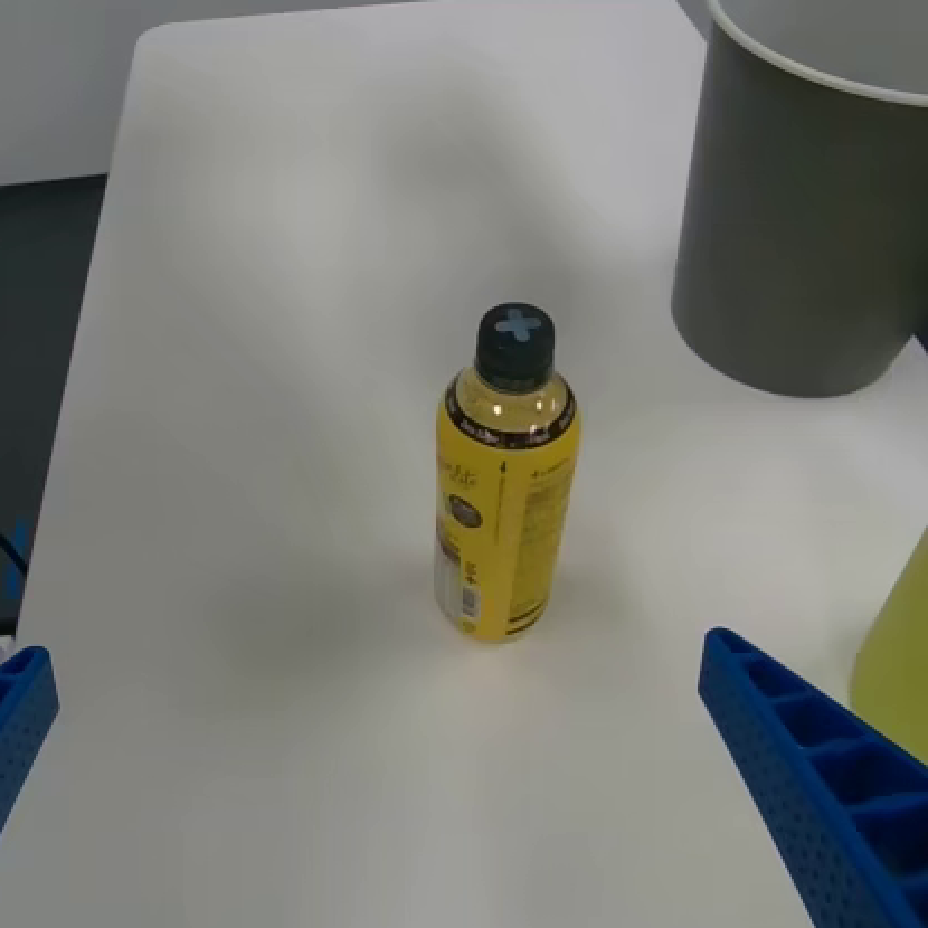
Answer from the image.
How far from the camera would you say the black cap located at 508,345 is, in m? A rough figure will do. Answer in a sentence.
The z-distance from the camera to the black cap located at 508,345 is 0.34 m.
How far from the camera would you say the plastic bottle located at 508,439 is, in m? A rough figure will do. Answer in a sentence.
The z-distance from the camera to the plastic bottle located at 508,439 is 0.36 m.
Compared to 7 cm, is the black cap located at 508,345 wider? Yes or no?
no
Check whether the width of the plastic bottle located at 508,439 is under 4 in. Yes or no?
yes
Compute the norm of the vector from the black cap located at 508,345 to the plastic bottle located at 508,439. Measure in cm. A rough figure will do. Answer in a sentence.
Between the black cap located at 508,345 and the plastic bottle located at 508,439, the distance is 4 cm.
